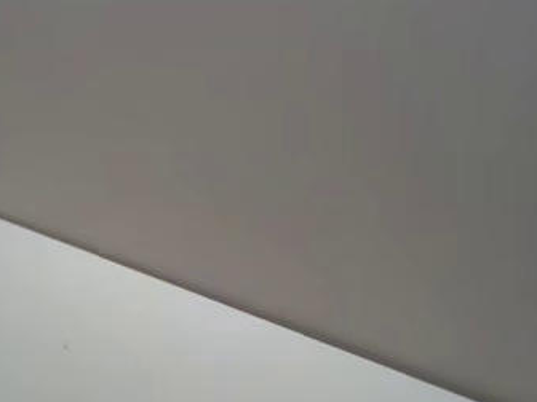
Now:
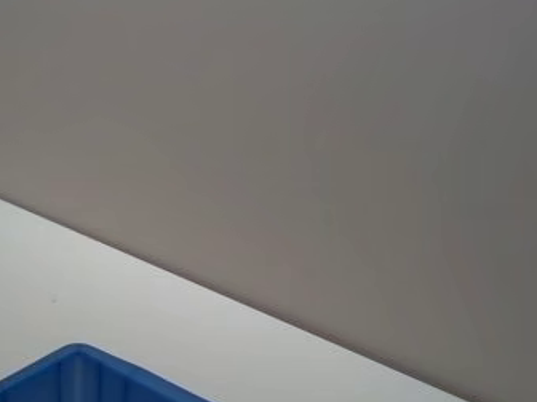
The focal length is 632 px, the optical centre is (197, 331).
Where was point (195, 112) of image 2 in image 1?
[217, 108]
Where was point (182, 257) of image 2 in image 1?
[208, 276]
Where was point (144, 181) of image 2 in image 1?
[156, 190]
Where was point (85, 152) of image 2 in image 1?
[82, 158]
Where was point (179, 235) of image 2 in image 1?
[203, 251]
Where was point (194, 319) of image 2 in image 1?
[234, 357]
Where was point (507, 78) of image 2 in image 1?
out of view
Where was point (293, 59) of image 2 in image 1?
[342, 40]
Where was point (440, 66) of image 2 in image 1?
out of view
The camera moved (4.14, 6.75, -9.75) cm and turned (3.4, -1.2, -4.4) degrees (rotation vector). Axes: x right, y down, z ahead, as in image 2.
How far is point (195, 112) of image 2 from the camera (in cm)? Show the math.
Same point in image 1: (217, 108)
Lens distortion: small
Corrected for the turn = (217, 108) rotated by (-3.4, 1.2, 4.4) degrees = (245, 152)
Parallax in x = 245 - 195 = 50 px
Pixels from centre = 245 - 197 = 48 px
Depth = (focal length × move right - pixels from centre × move ahead) / parallax = (632 × 4.14 - 48 × (-9.75)) / 50 = (2616.48 - (-468)) / 50 = 3084.48 / 50 = 61.7 cm
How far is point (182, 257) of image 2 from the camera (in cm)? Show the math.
Same point in image 1: (208, 276)
Lens distortion: small
Corrected for the turn = (208, 276) rotated by (-3.4, 1.2, 4.4) degrees = (224, 315)
Parallax in y = 315 - 257 = 58 px
Pixels from centre = 315 - 331 = -16 px
Depth = (focal length × move down - pixels from centre × move ahead) / parallax = (632 × 6.75 - (-16) × (-9.75)) / 58 = (4266 - 156) / 58 = 4110 / 58 = 70.9 cm
